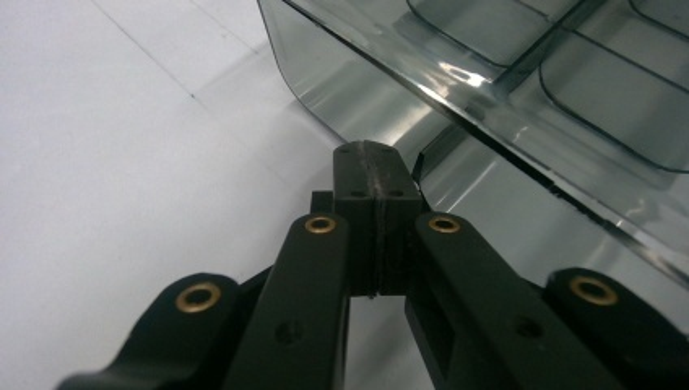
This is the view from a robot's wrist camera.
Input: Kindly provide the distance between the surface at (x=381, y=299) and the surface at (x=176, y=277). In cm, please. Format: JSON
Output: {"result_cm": 6.0}
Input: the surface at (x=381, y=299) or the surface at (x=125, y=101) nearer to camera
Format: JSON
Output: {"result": "surface at (x=381, y=299)"}
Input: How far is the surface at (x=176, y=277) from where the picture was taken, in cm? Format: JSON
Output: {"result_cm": 10.3}
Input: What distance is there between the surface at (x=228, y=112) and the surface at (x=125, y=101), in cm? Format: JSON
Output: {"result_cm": 4.1}
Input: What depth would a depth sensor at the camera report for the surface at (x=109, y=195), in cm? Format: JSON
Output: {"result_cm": 11.5}
